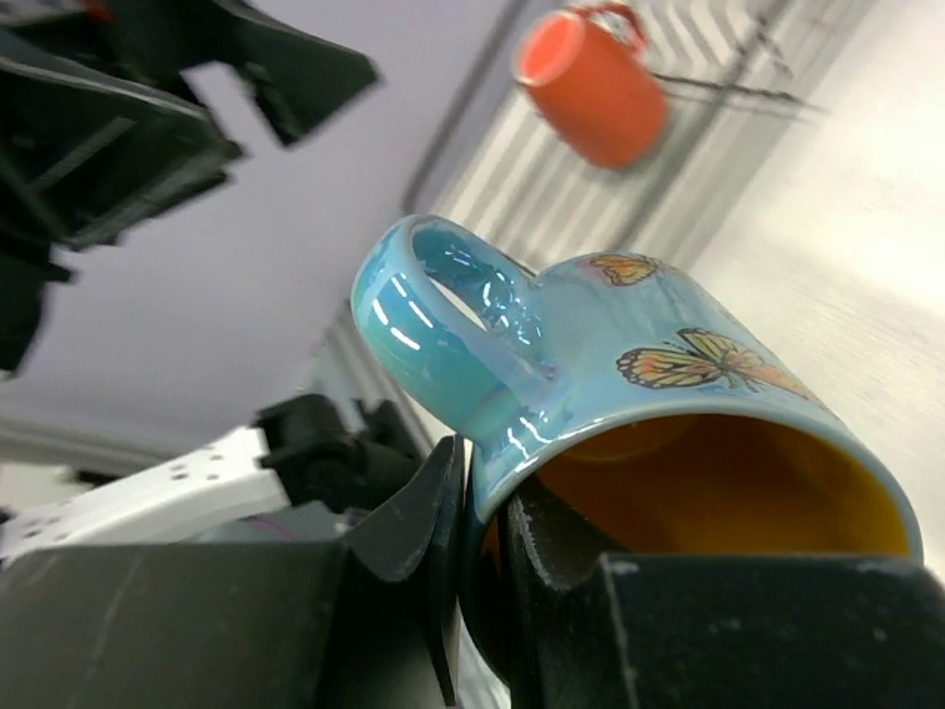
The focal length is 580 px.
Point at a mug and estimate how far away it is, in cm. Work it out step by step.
Location: (585, 80)
Opposite edges: (536, 105), (646, 71)
Span in pixels = √((646 − 536)² + (105 − 71)²) = 115 px
True span ≈ 8.6 cm
Depth = focal length × true span ÷ span in pixels = 580 × 8.6 ÷ 115 = 43.4 cm
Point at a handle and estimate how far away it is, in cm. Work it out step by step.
Location: (474, 375)
Opposite edges: (371, 254), (544, 397)
Span in pixels = √((544 − 371)² + (397 − 254)²) = 224 px
True span ≈ 4.2 cm
Depth = focal length × true span ÷ span in pixels = 580 × 4.2 ÷ 224 = 10.9 cm
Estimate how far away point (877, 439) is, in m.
0.307
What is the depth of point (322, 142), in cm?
63.7
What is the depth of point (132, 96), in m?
0.185
